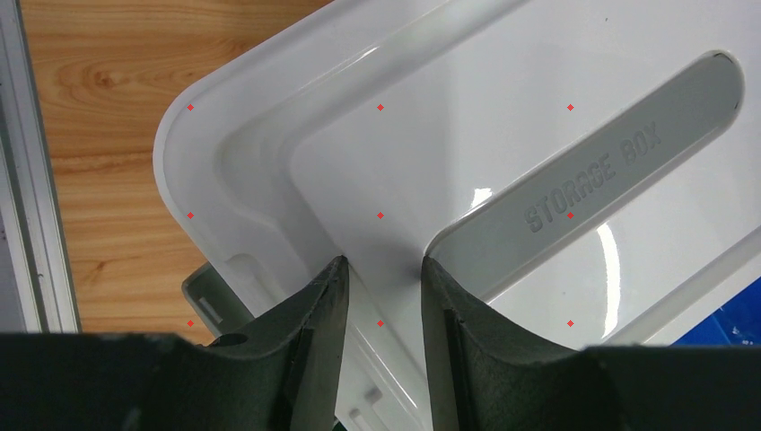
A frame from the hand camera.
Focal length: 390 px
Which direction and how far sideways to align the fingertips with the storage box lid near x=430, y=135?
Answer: 17 mm right
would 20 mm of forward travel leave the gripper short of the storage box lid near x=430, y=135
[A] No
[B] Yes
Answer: B
